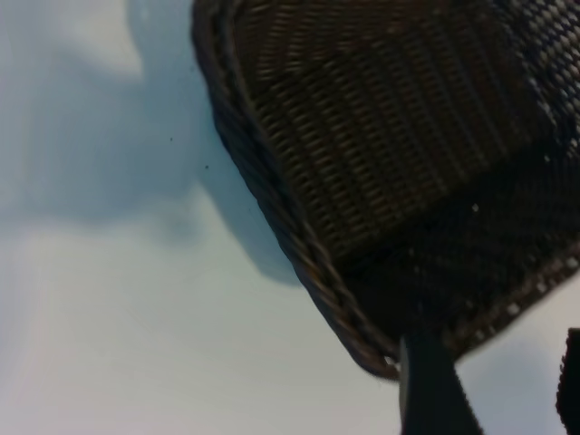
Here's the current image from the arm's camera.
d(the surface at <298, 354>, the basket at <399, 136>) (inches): 6.5
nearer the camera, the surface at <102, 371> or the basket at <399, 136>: surface at <102, 371>
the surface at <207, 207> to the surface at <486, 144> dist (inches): 8.6
